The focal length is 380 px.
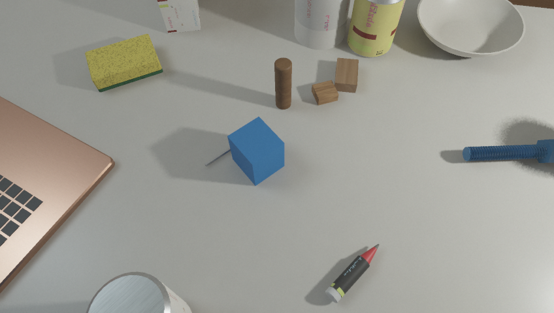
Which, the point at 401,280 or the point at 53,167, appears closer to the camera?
the point at 401,280

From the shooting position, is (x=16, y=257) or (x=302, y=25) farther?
(x=302, y=25)

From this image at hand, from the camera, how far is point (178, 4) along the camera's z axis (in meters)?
0.621

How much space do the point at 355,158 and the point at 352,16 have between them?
234 mm

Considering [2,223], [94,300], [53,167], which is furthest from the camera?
[53,167]

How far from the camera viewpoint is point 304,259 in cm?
45.7

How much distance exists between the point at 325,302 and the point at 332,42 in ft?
1.351

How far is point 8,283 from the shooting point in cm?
44.5

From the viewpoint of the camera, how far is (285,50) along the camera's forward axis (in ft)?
2.102

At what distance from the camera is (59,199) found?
1.610 feet

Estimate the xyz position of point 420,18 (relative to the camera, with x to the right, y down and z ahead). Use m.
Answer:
(0.238, -0.230, 0.628)

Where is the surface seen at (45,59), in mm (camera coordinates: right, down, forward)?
(-392, -166, 641)

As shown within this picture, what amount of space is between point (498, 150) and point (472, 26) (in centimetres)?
27.3

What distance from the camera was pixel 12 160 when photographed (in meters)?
0.523

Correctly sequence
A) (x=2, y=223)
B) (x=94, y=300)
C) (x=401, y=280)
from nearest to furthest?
(x=94, y=300) < (x=401, y=280) < (x=2, y=223)

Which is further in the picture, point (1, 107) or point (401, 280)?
point (1, 107)

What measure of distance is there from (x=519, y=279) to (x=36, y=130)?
66.6cm

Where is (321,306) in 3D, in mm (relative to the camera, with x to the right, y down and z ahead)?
(51, 170, 429)

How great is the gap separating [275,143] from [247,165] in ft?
0.150

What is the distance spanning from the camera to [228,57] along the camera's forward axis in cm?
63.5

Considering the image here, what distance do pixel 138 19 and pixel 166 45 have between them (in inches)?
3.68

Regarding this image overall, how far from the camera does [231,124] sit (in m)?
0.562

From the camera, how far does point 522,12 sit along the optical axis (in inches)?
26.79
